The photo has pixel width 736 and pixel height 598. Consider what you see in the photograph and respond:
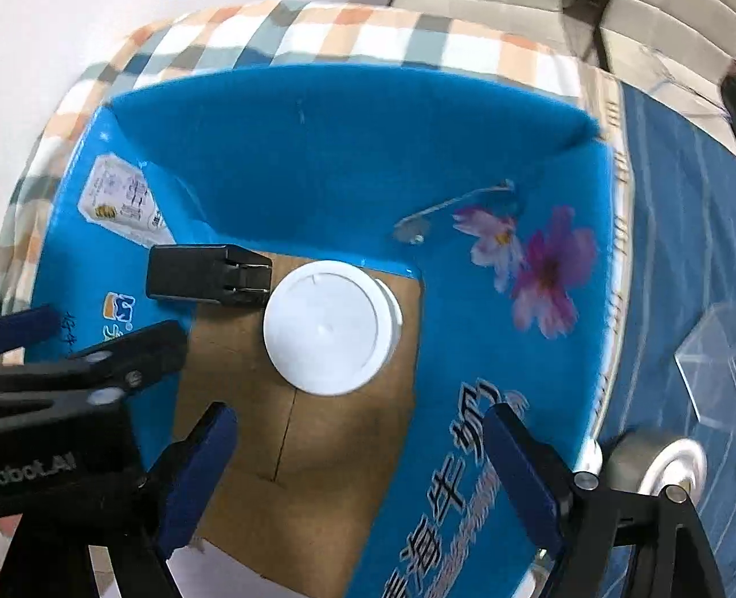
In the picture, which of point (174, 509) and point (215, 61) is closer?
point (174, 509)

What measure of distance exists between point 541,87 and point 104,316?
0.295m

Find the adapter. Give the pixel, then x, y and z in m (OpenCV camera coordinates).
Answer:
[206,274], at (-0.077, -0.012, 0.157)

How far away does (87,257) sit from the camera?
13.2 cm

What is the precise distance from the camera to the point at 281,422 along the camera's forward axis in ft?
0.592

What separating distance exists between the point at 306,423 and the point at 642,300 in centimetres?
21.1

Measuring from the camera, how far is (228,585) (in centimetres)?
18.0

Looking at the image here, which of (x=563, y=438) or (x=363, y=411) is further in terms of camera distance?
(x=363, y=411)

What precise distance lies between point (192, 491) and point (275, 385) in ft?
0.364

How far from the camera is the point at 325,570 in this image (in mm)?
171

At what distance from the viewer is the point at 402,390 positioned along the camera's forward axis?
0.180 m

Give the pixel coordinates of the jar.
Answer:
(327, 325)

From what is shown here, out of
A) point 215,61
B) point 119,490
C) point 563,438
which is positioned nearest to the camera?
point 119,490

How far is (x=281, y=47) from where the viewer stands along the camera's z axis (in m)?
0.222

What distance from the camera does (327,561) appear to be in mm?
171

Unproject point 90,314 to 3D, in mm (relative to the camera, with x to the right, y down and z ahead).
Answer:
(-140, 7, 138)

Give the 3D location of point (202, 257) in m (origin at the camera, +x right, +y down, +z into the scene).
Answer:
(-0.080, -0.021, 0.158)

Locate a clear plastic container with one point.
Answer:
(727, 358)

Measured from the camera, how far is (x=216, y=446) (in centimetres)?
9.0

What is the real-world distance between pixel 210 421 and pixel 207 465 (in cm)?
1.4
